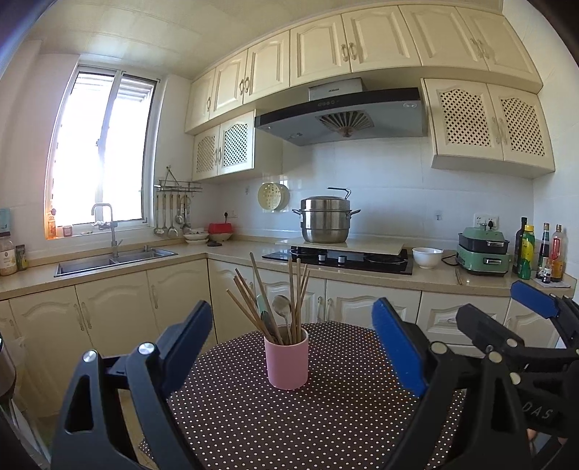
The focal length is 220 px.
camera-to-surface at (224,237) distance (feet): 6.3
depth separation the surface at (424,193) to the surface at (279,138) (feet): 1.6
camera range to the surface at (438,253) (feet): 2.8
